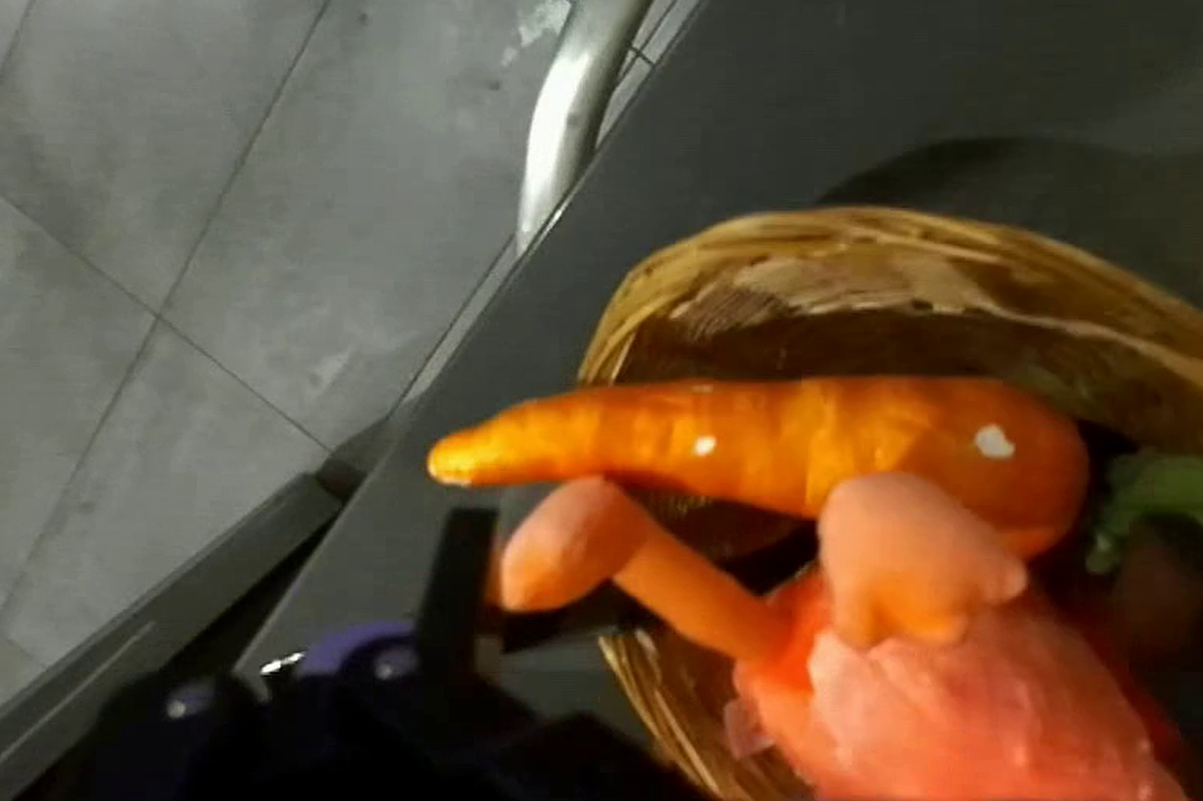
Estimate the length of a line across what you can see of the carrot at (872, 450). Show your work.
Physical span: about 12.4 cm
Endpoints: (516, 406), (1086, 477)
Span in the image = sqrt((1086 - 516)^2 + (477 - 406)^2) = 574 px
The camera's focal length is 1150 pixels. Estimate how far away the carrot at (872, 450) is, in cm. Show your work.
Distance = focal length * physical span / span in the image = 1150 * 12.4 / 574 = 24.8 cm
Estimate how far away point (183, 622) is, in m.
1.071
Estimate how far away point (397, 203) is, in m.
1.282
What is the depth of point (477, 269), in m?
1.284
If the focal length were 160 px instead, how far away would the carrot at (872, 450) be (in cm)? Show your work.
Distance = focal length * physical span / span in the image = 160 * 12.4 / 574 = 3.5 cm
